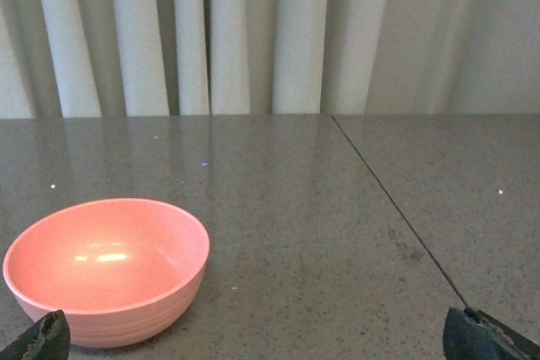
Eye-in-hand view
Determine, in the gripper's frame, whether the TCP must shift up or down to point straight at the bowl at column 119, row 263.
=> down
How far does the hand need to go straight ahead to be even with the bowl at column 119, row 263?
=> approx. 0.231 meters
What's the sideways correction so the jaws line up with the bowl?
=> 0.078 meters to the left
